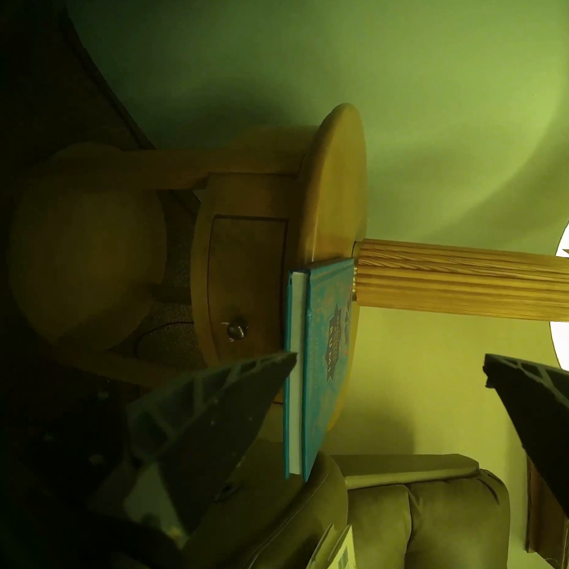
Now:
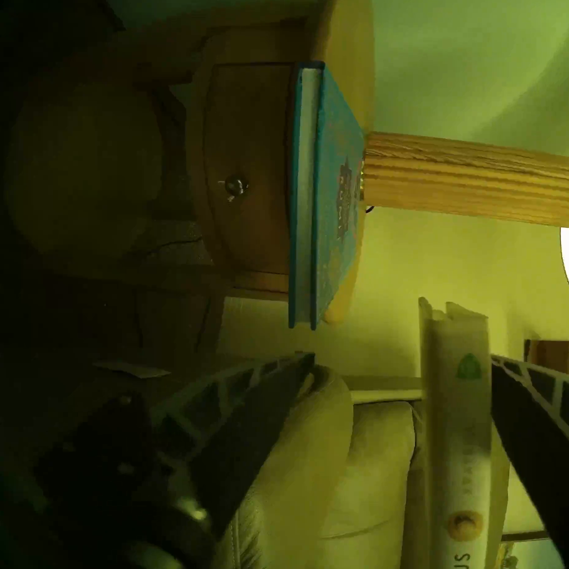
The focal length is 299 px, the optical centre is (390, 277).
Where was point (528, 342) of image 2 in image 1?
hidden
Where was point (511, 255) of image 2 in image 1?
[506, 321]
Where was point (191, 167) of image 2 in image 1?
[196, 306]
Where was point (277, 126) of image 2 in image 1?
[274, 278]
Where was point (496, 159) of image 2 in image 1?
[479, 265]
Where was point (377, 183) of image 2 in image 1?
[369, 290]
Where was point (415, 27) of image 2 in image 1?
[405, 128]
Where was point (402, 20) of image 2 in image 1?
[392, 123]
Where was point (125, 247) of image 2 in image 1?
[130, 330]
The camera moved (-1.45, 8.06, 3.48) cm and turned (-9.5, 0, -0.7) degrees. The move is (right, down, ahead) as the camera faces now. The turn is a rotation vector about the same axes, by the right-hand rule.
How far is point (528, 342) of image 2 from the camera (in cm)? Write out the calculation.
In image 1: hidden, so can't triangulate
Depth by eye ~ 125.3 cm
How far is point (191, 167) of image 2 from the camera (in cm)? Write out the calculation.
In image 1: (196, 306)
Lens distortion: too large to triangulate
Depth by eye ~ 25.2 cm
